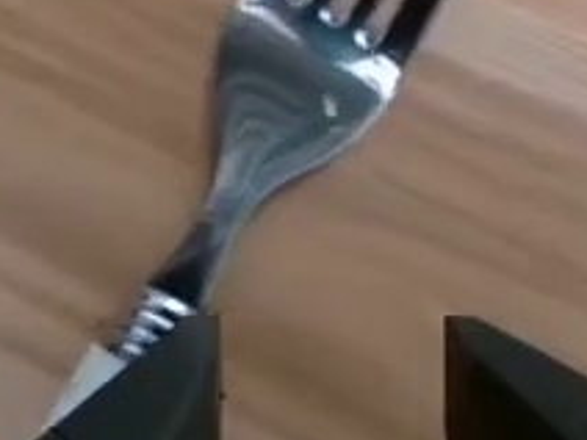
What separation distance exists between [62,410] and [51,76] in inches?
1.71

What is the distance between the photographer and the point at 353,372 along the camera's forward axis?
0.121 metres

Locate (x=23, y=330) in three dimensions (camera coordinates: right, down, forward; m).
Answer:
(-0.035, 0.014, 0.115)

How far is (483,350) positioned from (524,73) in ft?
0.160

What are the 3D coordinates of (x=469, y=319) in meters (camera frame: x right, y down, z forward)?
(0.020, 0.011, 0.105)

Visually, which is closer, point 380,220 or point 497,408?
point 497,408

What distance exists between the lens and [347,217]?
12.2 cm

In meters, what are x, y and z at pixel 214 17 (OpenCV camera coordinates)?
(-0.011, -0.027, 0.121)

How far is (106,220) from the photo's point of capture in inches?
4.61

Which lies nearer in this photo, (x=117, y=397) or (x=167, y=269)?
(x=117, y=397)

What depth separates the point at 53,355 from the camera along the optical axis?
0.115 m

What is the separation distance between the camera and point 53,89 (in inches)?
4.61

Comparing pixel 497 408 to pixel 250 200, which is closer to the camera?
pixel 497 408

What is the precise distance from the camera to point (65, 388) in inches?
4.53

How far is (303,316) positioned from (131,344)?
23mm

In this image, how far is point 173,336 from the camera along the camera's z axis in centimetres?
9.7

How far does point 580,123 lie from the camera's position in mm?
128

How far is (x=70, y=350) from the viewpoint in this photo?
4.55 inches

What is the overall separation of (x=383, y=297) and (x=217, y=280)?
2.2cm
